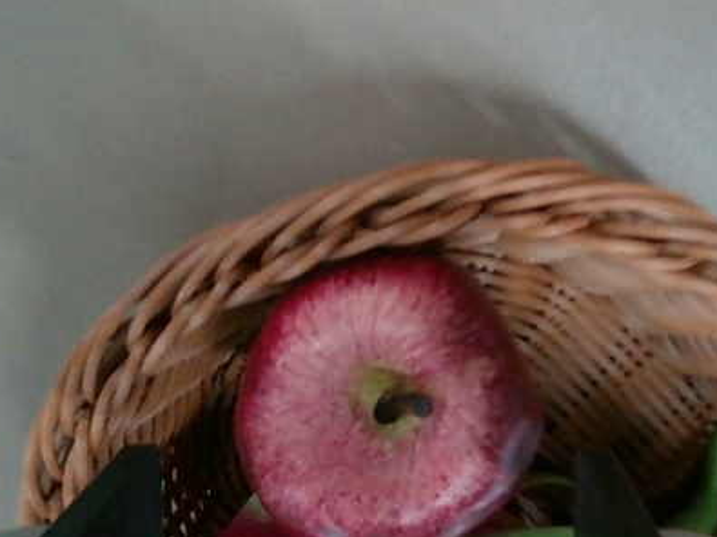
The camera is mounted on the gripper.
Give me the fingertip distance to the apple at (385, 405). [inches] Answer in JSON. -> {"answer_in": 1.0}
